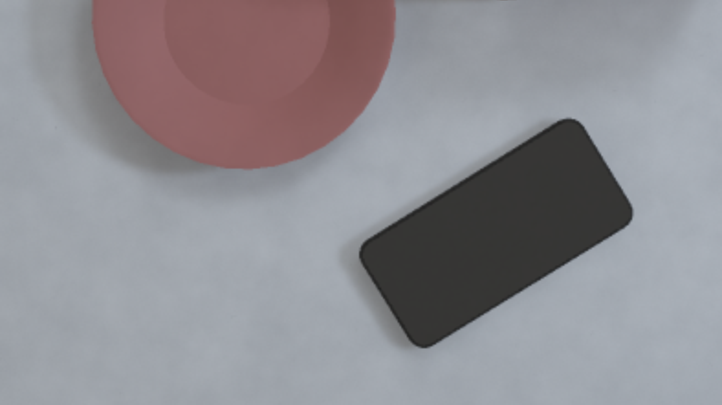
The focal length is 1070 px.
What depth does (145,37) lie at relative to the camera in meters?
0.601

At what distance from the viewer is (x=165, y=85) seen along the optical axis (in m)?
0.602

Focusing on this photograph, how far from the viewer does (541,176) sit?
61.0 centimetres

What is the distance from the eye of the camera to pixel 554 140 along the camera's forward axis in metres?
0.609

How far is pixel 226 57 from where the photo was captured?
0.607 metres

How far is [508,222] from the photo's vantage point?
611 millimetres

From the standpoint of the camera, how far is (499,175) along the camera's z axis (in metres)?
0.610

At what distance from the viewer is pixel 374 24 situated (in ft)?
1.951
